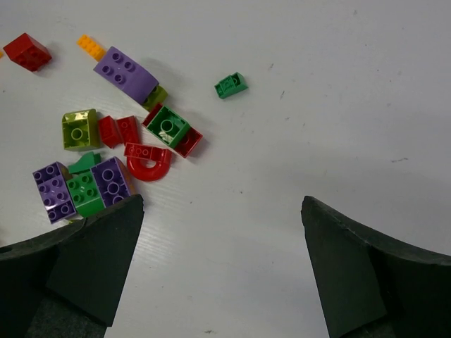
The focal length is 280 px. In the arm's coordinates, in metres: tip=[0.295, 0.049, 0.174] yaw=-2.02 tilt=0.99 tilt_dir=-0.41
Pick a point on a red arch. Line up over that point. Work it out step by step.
Red arch: at (149, 162)
Where the gripper would land: (237, 200)
Error right in the image ≈ -0.103 m
Error up in the image ≈ 0.045 m
Image right, in the arm's axes = (cos(yaw), sin(yaw)) = (cos(-2.02), sin(-2.02)) = (-0.434, -0.901)
Image up, in the arm's axes = (-sin(yaw), cos(yaw)) = (0.901, -0.434)
Move = error right · image right + error up · image up = -0.103 · (-0.434, -0.901) + 0.045 · (0.901, -0.434) = (0.085, 0.073) m
Goal = tip + move = (0.295, 0.049) + (0.085, 0.073) = (0.380, 0.122) m
Distance to move = √(0.085² + 0.073²) = 0.112 m
Lined up to begin with (within 0.02 m)? 0.112 ≥ 0.02, so no
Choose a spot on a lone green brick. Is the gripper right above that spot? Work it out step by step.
Lone green brick: at (231, 84)
Where the gripper would land: (237, 200)
Error right in the image ≈ -0.005 m
Error up in the image ≈ 0.130 m
Image right, in the arm's axes = (cos(yaw), sin(yaw)) = (cos(-2.02), sin(-2.02)) = (-0.434, -0.901)
Image up, in the arm's axes = (-sin(yaw), cos(yaw)) = (0.901, -0.434)
Move = error right · image right + error up · image up = -0.005 · (-0.434, -0.901) + 0.130 · (0.901, -0.434) = (0.119, -0.052) m
Goal = tip + move = (0.295, 0.049) + (0.119, -0.052) = (0.414, -0.003) m
Distance to move = √(0.119² + (-0.052)²) = 0.130 m
Lined up (within 0.02 m)? 0.130 ≥ 0.02, so no
